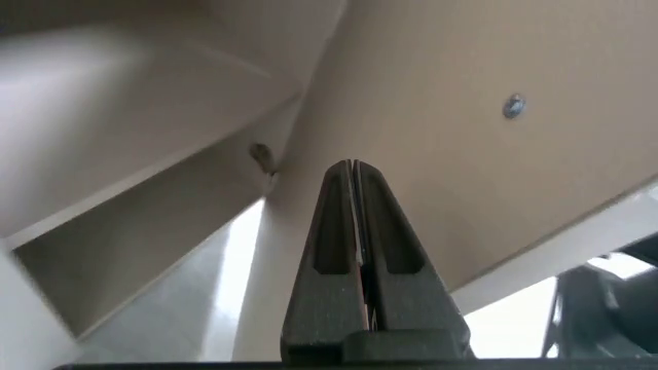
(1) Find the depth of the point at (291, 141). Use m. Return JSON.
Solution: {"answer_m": 0.552}
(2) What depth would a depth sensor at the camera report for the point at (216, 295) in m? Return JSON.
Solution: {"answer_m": 0.677}
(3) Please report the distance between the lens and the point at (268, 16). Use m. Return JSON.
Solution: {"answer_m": 0.456}
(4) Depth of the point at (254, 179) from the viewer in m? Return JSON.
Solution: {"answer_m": 0.647}
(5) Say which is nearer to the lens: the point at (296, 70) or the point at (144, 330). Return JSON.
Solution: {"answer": "point at (296, 70)"}
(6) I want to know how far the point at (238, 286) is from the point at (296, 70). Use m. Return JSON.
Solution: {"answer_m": 0.463}
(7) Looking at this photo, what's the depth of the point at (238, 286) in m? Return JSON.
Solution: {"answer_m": 0.709}
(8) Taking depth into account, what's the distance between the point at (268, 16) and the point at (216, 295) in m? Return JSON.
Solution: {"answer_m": 0.523}
